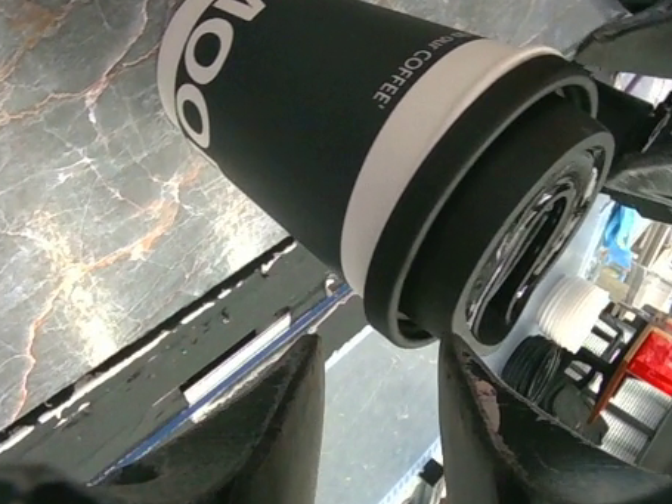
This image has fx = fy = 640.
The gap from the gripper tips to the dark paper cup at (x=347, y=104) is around 6 cm.
